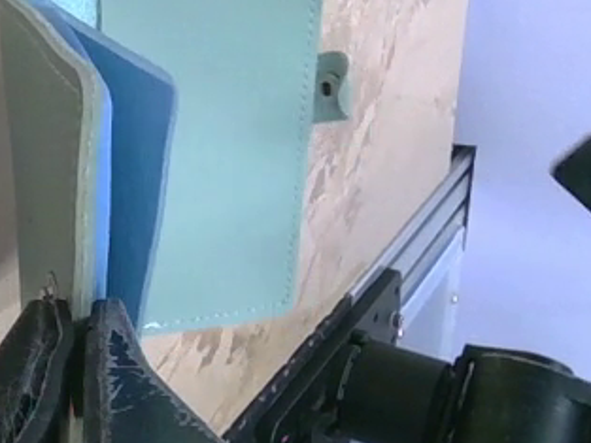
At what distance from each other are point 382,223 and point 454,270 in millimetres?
221

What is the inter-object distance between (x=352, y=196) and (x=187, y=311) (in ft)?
0.97

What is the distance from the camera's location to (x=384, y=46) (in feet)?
1.66

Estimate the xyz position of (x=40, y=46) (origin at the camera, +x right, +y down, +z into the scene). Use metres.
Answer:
(-0.050, -0.035, 0.153)

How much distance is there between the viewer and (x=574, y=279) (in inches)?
29.87

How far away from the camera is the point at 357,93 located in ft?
1.57

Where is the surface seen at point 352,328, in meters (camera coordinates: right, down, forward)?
(0.033, 0.067, 0.532)

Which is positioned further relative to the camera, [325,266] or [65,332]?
[325,266]

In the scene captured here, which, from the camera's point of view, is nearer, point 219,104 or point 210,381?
point 219,104

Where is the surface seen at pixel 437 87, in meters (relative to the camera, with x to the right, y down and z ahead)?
(0.102, -0.100, 0.635)

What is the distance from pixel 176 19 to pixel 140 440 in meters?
0.13

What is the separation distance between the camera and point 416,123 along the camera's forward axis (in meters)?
0.61

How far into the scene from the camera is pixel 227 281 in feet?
0.75

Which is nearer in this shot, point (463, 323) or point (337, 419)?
point (337, 419)

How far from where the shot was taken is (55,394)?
9.3 cm

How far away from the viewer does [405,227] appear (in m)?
0.64

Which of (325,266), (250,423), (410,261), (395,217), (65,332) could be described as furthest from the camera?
(410,261)

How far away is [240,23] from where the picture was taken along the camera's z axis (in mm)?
202

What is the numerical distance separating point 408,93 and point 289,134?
1.198ft

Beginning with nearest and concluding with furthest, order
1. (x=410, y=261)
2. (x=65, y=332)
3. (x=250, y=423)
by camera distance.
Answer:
(x=65, y=332) < (x=250, y=423) < (x=410, y=261)

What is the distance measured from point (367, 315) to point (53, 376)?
0.46m

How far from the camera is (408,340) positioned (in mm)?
688

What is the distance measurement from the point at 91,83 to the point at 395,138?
445 millimetres
